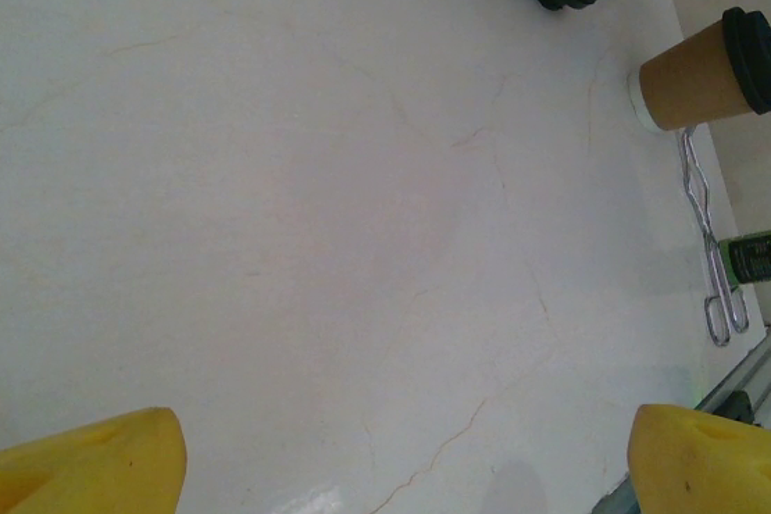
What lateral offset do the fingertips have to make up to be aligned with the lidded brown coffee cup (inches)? right by 9.6in
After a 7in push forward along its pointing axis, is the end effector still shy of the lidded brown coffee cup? yes
